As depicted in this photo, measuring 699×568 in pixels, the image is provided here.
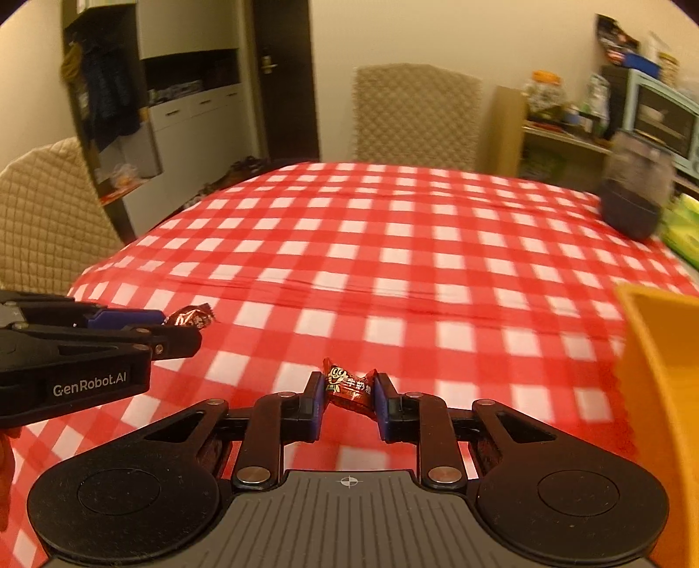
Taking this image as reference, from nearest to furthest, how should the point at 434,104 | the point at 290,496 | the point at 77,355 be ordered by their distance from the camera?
1. the point at 290,496
2. the point at 77,355
3. the point at 434,104

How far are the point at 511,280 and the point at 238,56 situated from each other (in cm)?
317.2

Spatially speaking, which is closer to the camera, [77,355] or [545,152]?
[77,355]

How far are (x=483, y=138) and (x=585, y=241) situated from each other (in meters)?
0.964

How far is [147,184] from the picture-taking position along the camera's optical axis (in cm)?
174.6

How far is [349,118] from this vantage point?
1213mm

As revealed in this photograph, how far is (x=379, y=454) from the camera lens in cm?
17.5

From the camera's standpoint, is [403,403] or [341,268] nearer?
[403,403]

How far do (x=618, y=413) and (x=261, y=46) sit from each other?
340.0 cm

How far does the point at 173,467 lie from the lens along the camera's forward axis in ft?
0.177

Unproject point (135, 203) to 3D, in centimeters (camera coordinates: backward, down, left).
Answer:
(-169.1, -62.4, 135.0)

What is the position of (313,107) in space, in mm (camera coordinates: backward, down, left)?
(-2573, -1756, 307)

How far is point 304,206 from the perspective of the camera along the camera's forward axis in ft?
1.396

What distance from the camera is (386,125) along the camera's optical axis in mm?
992

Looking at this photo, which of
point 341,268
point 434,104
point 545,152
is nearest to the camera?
point 341,268

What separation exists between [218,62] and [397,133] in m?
2.259

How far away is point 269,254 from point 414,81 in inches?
36.34

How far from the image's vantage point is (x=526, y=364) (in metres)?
0.214

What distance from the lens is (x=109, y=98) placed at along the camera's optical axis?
4.233 ft

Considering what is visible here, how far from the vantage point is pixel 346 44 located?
1.006 m

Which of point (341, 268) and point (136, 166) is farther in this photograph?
point (136, 166)

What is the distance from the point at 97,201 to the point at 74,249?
15.7 centimetres

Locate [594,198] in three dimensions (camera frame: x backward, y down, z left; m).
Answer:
(-0.469, -0.196, -0.470)
